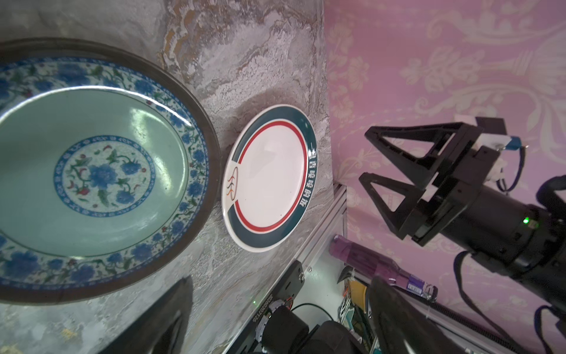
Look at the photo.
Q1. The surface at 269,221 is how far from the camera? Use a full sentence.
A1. The range from the camera to the surface at 269,221 is 28.3 cm.

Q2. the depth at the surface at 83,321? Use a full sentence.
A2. Seen from the camera, the surface at 83,321 lies at a depth of 14.7 cm.

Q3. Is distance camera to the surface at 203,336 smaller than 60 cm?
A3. yes

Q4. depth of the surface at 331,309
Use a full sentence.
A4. From where the picture was taken, the surface at 331,309 is about 62.9 cm away.

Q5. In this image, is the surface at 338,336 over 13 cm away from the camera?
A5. yes

